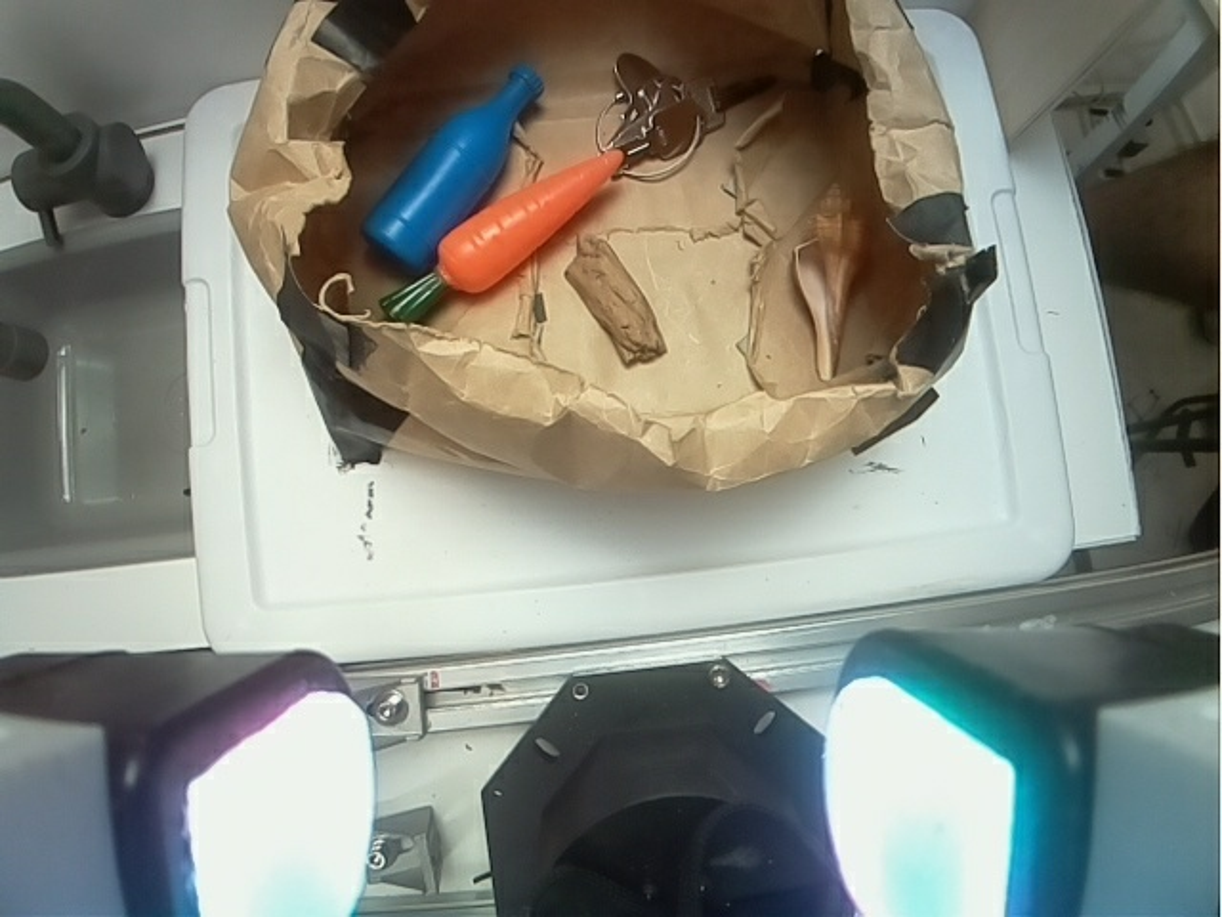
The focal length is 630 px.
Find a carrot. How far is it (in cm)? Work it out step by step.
Position in the image: (529, 218)
Endpoints: (445, 280), (618, 150)
Apparent size = sqrt((618 - 445)**2 + (280 - 150)**2) = 216 px
Real size ~ 9.9 cm
Distance from the camera = focal length * real size / apparent size = 630 * 9.9 / 216 = 28.9 cm
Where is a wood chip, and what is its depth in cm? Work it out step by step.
Position in the image: (615, 298)
Endpoints: (577, 246), (654, 357)
Apparent size = sqrt((654 - 577)**2 + (357 - 246)**2) = 135 px
Real size ~ 6.5 cm
Distance from the camera = focal length * real size / apparent size = 630 * 6.5 / 135 = 30.3 cm
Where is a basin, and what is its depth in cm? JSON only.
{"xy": [96, 421], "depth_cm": 30.2}
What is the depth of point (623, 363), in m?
0.300
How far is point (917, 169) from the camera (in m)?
0.194
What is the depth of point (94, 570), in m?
0.295
